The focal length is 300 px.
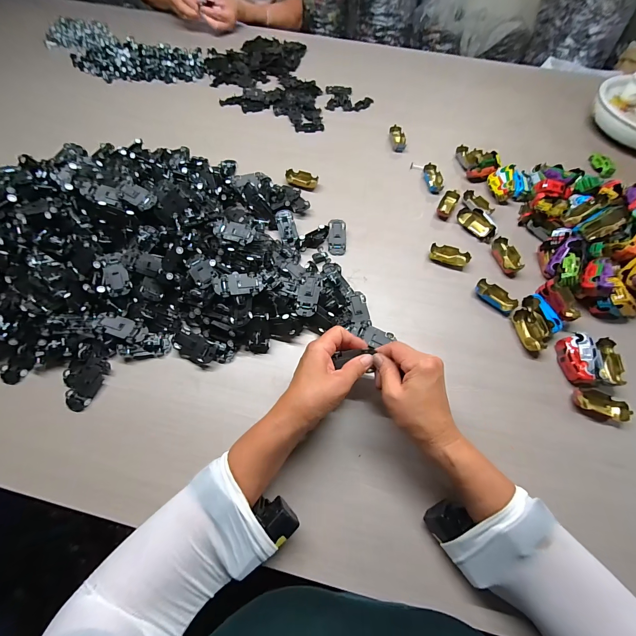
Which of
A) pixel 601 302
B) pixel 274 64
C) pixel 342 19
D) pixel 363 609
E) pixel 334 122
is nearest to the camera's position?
pixel 363 609

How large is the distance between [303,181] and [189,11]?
0.677m

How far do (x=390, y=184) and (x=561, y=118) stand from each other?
18.14 inches

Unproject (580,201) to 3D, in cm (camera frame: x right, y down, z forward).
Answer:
(45.8, -20.3, 51.5)

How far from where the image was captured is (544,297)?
0.447 metres

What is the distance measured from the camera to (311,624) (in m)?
0.199

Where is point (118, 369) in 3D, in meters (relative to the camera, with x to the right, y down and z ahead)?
(-0.268, 0.069, 0.398)

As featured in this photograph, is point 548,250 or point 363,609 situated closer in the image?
point 363,609

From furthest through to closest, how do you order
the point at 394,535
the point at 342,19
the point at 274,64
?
the point at 342,19
the point at 274,64
the point at 394,535

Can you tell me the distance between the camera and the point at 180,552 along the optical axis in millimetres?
261

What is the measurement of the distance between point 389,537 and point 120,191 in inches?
22.40

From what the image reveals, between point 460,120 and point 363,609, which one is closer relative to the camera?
point 363,609

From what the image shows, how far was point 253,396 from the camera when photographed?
15.12 inches

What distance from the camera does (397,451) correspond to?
35.5 cm

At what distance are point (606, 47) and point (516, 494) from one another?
2307 mm

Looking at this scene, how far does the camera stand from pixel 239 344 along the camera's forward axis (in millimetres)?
406

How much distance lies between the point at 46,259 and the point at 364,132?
64.1cm

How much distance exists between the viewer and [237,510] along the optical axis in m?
0.273

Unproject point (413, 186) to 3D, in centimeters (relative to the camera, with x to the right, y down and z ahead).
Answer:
(18.9, -26.0, 58.6)

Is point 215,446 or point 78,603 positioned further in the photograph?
point 215,446

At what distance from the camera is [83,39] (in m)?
0.781

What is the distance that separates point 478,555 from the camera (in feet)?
0.921

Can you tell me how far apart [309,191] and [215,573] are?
563 mm
